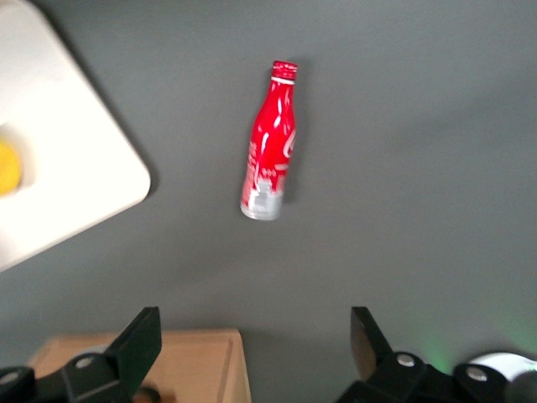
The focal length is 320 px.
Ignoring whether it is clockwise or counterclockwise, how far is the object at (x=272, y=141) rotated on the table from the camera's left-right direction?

80°

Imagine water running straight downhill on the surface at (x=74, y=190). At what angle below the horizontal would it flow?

1°

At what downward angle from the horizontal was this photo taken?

68°

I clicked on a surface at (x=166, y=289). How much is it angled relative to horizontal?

0°

